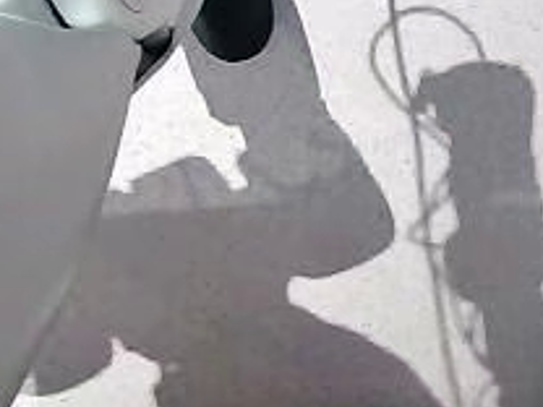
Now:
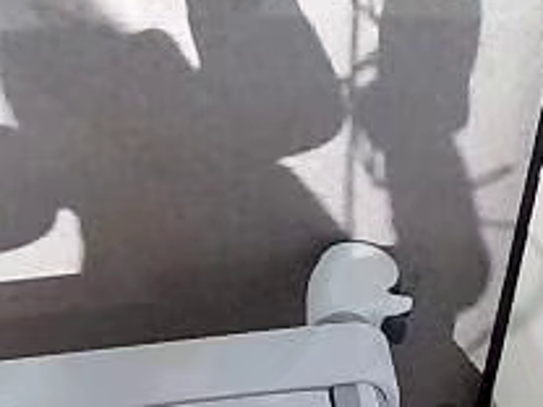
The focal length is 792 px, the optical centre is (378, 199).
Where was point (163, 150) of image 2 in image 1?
[228, 328]
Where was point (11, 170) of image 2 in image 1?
[83, 346]
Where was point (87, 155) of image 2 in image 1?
[156, 332]
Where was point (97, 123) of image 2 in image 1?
[168, 303]
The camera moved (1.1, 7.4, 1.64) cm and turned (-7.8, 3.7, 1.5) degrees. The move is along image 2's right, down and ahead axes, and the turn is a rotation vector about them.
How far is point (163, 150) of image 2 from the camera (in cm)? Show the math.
Match in image 1: (228, 328)
Lens distortion: small
Without the rotation = (228, 328) rotated by (7.8, -3.7, -1.5) degrees = (179, 225)
Disparity in y = 225 − 150 = 75 px
Pixels from centre = 225 − 199 = 26 px
Depth = (focal length × move down − pixels from centre × move ahead) ÷ disparity = (792 × 7.4 − 26 × 1.64) ÷ 75 = (5860.8 − 42.64) ÷ 75 = 5818.16 ÷ 75 = 77.6 cm
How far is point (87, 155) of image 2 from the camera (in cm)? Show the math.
Match in image 1: (156, 332)
Lens distortion: small
Without the rotation = (156, 332) rotated by (7.8, -3.7, -1.5) degrees = (105, 231)
Disparity in y = 231 − 155 = 76 px
Pixels from centre = 231 − 199 = 32 px
Depth = (focal length × move down − pixels from centre × move ahead) ÷ disparity = (792 × 7.4 − 32 × 1.64) ÷ 76 = (5860.8 − 52.48) ÷ 76 = 5808.32 ÷ 76 = 76.4 cm
